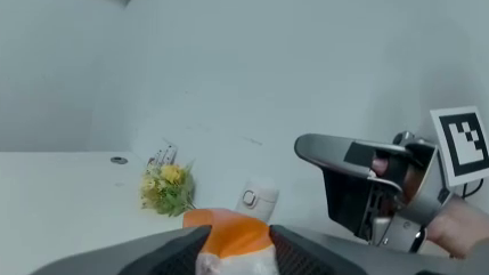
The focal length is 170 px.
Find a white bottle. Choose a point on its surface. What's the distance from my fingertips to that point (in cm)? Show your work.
Where the fingertips would meet: at (252, 221), depth ≈ 11.0 cm
White bottle: at (259, 194), depth ≈ 25.9 cm
Ahead = object depth - fingertip depth = 25.9 - 11.0 = 14.9 cm
Right of the fingertips ≈ 2.1 cm
Down from the fingertips ≈ 2.8 cm
Total distance = sqrt(ahead^2 + right^2 + down^2) = sqrt(14.9^2 + 2.1^2 + 2.8^2) = 15.3 cm
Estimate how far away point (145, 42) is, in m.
0.663
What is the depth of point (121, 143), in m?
0.711
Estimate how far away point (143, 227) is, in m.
0.332
